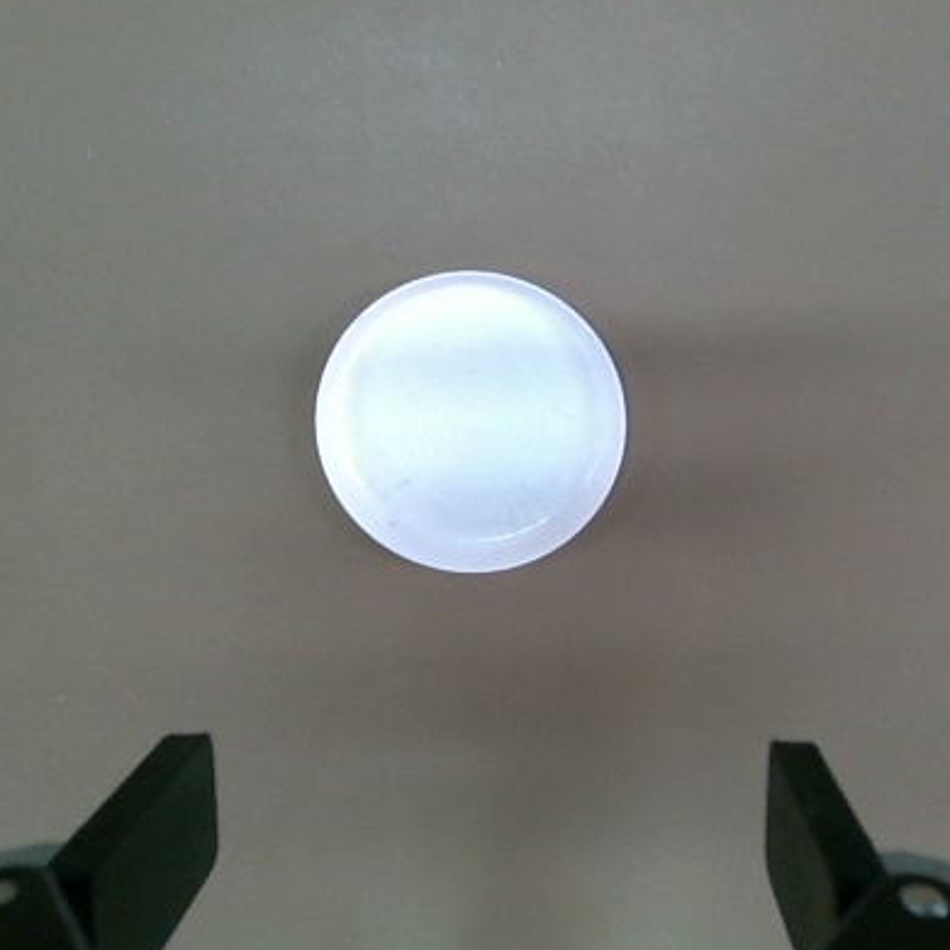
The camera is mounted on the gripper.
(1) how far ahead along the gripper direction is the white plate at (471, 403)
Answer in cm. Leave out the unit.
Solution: 41.5
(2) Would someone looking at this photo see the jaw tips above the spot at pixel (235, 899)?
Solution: yes
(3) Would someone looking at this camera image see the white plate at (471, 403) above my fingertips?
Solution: yes
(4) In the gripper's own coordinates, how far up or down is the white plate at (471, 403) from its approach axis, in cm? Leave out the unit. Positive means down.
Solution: -2.2
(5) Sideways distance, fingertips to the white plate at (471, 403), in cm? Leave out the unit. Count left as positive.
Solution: 4.0
